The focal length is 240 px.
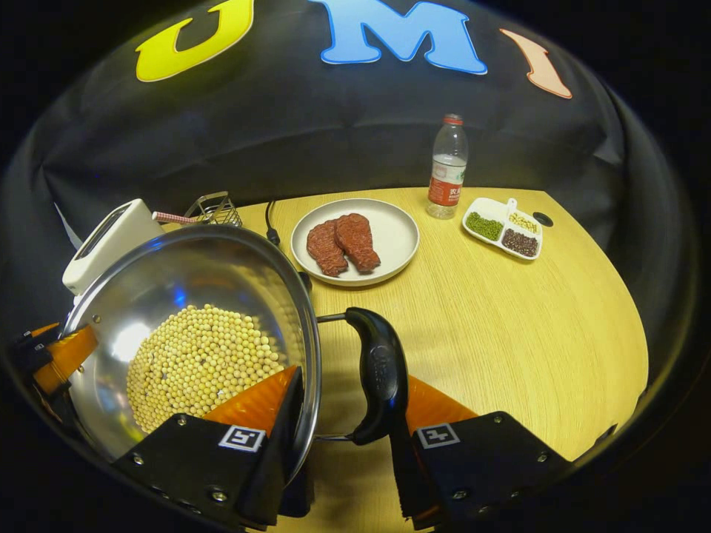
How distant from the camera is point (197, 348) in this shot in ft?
0.528

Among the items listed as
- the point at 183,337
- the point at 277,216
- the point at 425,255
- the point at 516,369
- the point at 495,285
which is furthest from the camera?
the point at 277,216

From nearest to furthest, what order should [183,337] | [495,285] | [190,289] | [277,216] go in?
[183,337], [190,289], [495,285], [277,216]

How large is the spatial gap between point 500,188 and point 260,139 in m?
0.596

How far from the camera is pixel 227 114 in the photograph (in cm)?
31.6

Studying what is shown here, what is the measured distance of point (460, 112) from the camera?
0.364 m

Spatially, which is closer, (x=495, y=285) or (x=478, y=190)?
(x=495, y=285)

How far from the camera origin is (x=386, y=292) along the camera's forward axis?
1.096ft

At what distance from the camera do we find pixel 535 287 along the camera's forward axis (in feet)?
1.004

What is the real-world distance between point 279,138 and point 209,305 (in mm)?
389

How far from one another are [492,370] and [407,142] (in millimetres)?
485

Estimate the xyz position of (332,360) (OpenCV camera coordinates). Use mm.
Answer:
(-26, 130, 270)

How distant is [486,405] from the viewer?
0.200 meters

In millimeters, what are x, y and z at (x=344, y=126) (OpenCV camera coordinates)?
(-14, -313, 394)

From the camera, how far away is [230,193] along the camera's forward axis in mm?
474

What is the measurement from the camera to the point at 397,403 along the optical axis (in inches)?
3.31

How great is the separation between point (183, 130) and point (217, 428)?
21.44 inches

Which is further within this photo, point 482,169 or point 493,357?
point 482,169

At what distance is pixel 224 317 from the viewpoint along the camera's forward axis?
184mm

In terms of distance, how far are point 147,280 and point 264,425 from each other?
208 millimetres

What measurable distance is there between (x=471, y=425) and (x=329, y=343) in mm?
246

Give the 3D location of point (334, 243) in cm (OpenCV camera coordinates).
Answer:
(-3.4, -4.3, 38.2)

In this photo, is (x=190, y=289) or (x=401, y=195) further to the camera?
(x=401, y=195)
